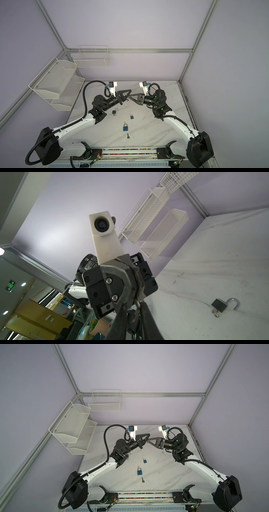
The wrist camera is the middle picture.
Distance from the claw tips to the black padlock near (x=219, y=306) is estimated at 15.1 inches.
